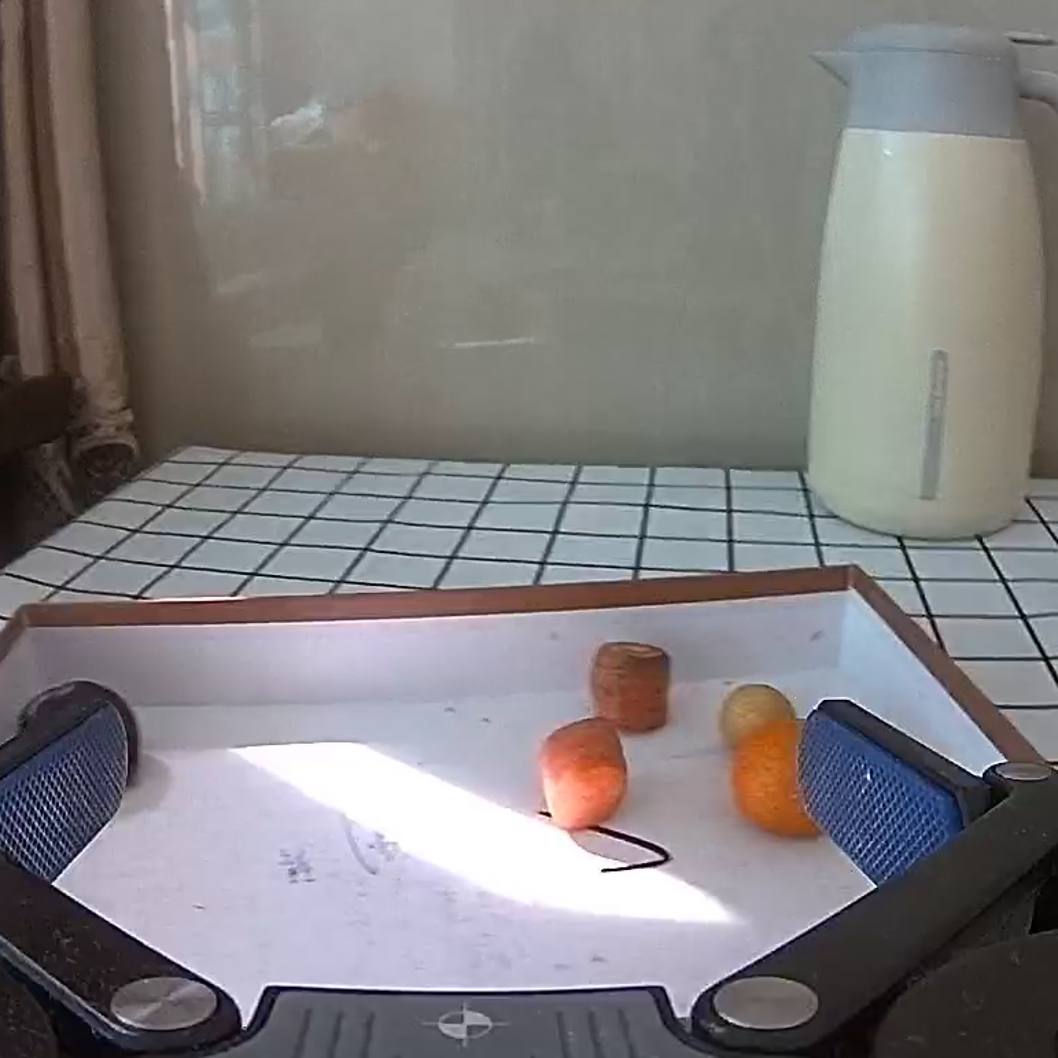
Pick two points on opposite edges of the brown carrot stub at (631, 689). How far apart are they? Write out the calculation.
Physical span ≈ 3.3 cm
Opposite edges: (631, 642), (631, 734)
Span in pixels = 734 − 642 = 92 px
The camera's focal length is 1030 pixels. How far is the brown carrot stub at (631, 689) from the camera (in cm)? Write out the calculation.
Distance = focal length × physical span ÷ span in pixels = 1030 × 3.3 ÷ 92 = 36.9 cm
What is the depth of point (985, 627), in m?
0.413
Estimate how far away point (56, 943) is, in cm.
6.6
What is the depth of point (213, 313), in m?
0.717
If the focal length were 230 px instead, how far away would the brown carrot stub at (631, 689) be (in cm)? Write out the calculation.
Distance = focal length × physical span ÷ span in pixels = 230 × 3.3 ÷ 92 = 8.2 cm
